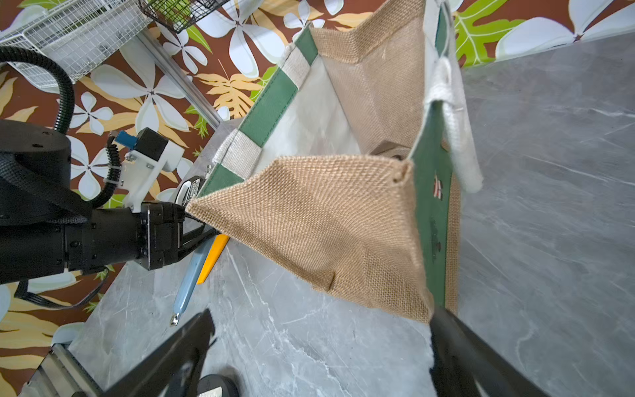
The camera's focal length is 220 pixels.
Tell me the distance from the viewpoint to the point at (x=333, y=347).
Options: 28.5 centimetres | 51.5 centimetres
28.5 centimetres
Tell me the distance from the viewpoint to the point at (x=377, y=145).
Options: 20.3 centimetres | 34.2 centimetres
34.2 centimetres
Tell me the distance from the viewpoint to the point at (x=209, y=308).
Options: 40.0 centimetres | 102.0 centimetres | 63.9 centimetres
40.0 centimetres
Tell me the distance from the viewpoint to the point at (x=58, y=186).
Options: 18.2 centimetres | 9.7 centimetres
18.2 centimetres
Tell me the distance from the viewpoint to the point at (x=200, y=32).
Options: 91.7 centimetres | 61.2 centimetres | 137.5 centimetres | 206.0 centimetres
61.2 centimetres
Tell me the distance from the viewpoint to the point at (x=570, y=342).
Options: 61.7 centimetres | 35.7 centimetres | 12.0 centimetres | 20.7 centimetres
20.7 centimetres
